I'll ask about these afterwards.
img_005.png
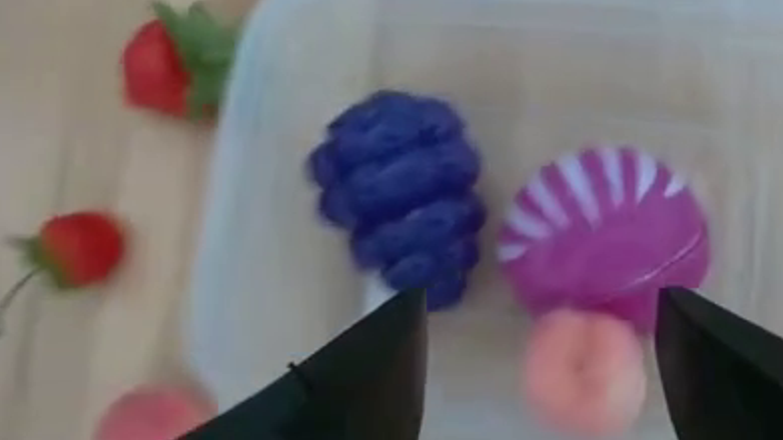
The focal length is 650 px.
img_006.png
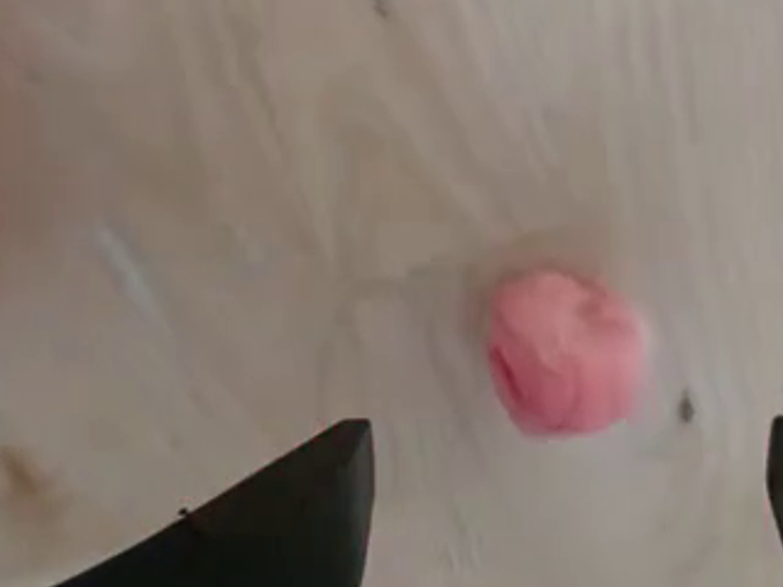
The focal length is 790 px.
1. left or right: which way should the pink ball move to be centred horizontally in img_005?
Left.
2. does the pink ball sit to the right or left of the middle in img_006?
Right.
